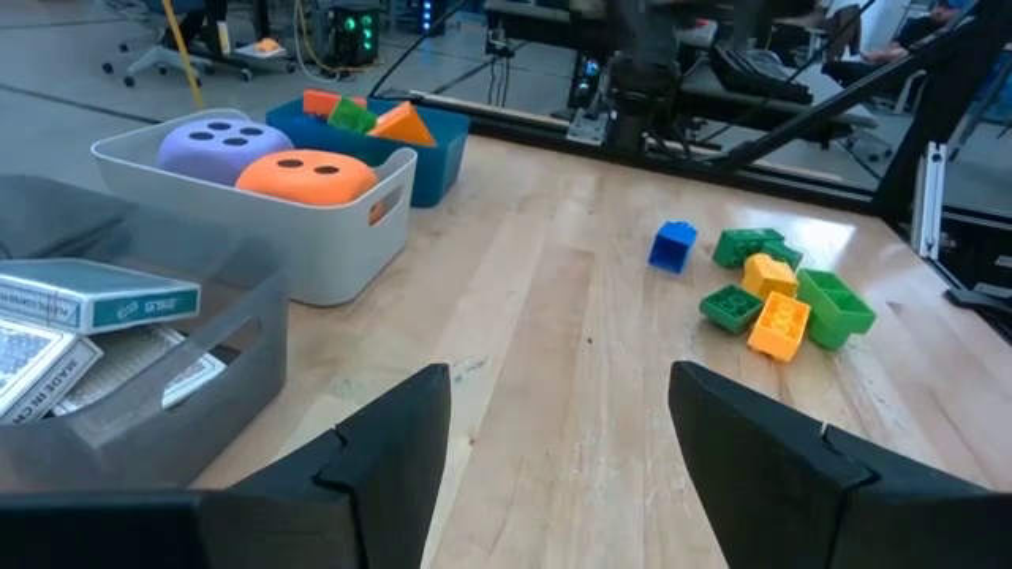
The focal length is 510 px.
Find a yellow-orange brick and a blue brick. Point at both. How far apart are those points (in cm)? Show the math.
Yellow-orange brick: pixel (770, 277), depth ≈ 43.1 cm
Blue brick: pixel (675, 236), depth ≈ 47.9 cm
Gap across the image ≈ 7.7 cm
Depth gap = 47.9 - 43.1 = 4.8 cm
Total distance = √(gap across the image² + depth gap²) = √(7.7² + 4.8²) = 9.1 cm
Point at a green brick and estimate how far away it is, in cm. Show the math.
Position in the image: (729, 307)
Edges: (711, 296), (753, 320)
Span in the image = √((753 - 711)² + (320 - 296)²) = 48 px
Physical span ≈ 3.7 cm
Distance = focal length × physical span / span in the image = 510 × 3.7 / 48 = 39.3 cm
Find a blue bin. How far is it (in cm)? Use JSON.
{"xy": [307, 128], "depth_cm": 48.9}
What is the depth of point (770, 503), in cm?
7.1
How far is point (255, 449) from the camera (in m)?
0.27
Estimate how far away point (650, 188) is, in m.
0.65
